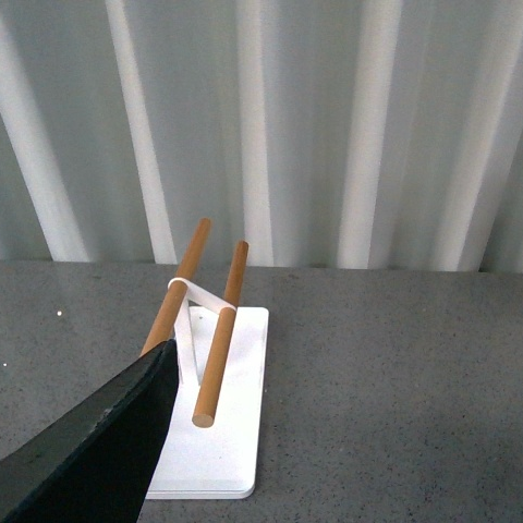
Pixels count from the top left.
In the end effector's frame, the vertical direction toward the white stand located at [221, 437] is down.
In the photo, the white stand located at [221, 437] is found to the left of the gripper.
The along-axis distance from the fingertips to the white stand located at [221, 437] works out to 0.19 meters.
